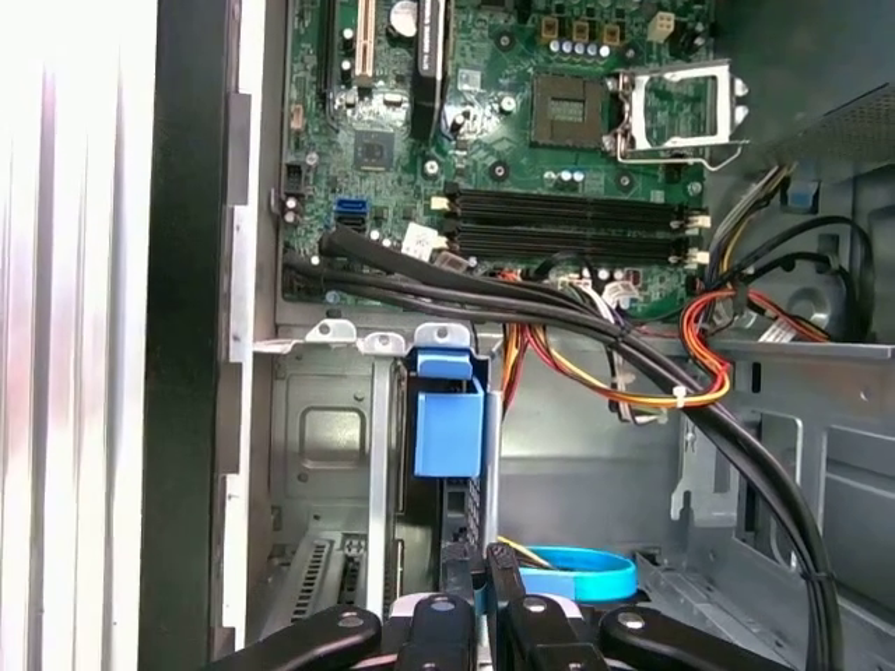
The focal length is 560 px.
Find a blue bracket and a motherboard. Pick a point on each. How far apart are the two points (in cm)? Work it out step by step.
Blue bracket: pixel (449, 418), depth ≈ 17.3 cm
Motherboard: pixel (449, 125), depth ≈ 31.1 cm
Gap in the image plane ≈ 14.6 cm
Depth gap = 31.1 - 17.3 = 13.8 cm
Total distance = √(gap in the image plane² + depth gap²) = √(14.6² + 13.8²) = 20.1 cm
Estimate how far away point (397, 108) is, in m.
0.308
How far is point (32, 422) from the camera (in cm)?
30.8
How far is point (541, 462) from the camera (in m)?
0.339
